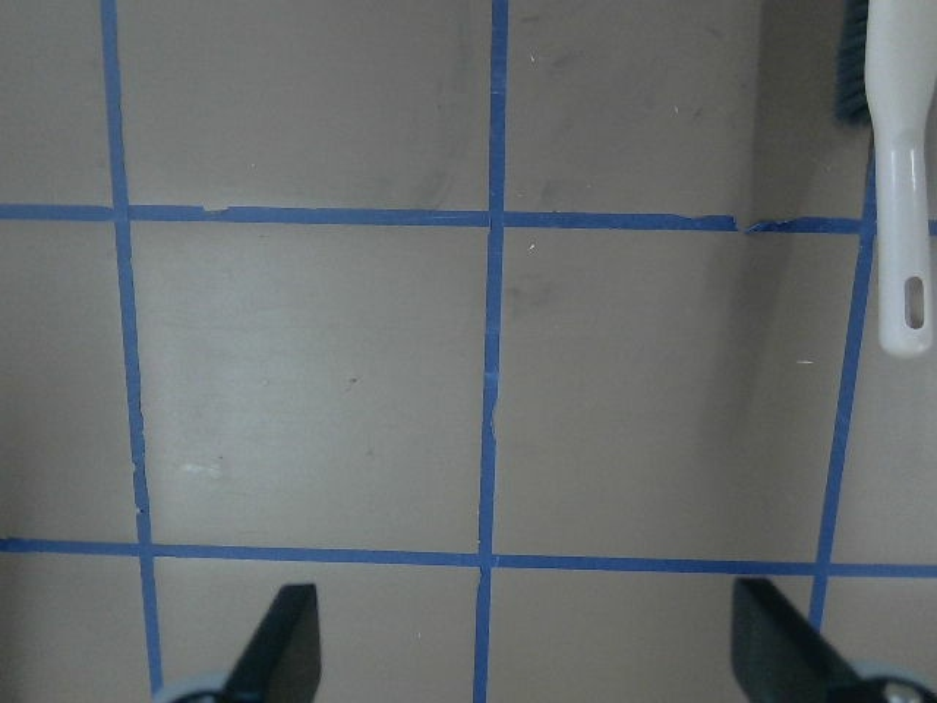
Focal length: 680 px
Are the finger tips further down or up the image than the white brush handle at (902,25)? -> Down
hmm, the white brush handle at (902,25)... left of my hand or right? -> Right
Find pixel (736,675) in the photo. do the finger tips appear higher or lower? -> Higher
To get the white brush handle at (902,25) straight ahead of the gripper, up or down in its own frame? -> Up
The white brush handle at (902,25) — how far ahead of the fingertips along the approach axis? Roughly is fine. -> 9in
